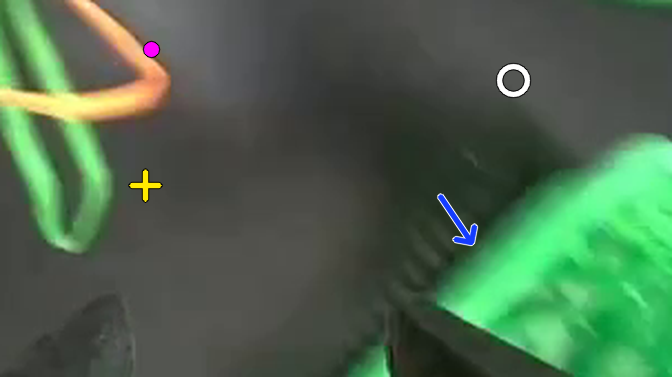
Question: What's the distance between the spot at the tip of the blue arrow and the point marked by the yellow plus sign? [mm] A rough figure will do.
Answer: Straight line: 95 mm.

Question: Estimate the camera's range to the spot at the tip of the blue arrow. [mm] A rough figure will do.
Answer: Somewhere near 214 mm.

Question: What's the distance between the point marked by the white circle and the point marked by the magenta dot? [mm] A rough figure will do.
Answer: roughly 100 mm

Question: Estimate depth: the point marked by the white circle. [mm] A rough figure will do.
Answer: Roughly 207 mm.

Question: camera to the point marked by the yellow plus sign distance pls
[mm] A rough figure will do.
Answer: It's about 208 mm away.

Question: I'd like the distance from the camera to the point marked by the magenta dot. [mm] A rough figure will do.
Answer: I'd say 202 mm.

